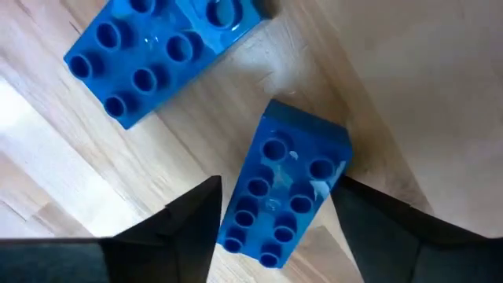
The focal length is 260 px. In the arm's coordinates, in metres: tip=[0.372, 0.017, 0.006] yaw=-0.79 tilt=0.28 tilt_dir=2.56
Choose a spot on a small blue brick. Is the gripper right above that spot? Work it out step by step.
Small blue brick: at (282, 196)
Going straight down, the gripper lands at: (277, 188)
Gap right in the image ≈ 0.005 m
Gap up in the image ≈ 0.008 m (measured in the arm's xy plane; from this camera angle, the point appears below the landing spot)
Image right, in the arm's axes = (cos(yaw), sin(yaw)) = (cos(-0.79), sin(-0.79)) = (0.704, -0.710)
Image up, in the arm's axes = (-sin(yaw), cos(yaw)) = (0.710, 0.704)
Move = gap right × image right + gap up × image up = 0.005 × (0.704, -0.710) + 0.008 × (0.710, 0.704) = (0.009, 0.002) m
Goal = tip + move = (0.372, 0.017) + (0.009, 0.002) = (0.381, 0.019) m
Distance to move = √(0.009² + 0.002²) = 0.009 m
Lined up (within 0.02 m)? 0.009 < 0.02, so yes
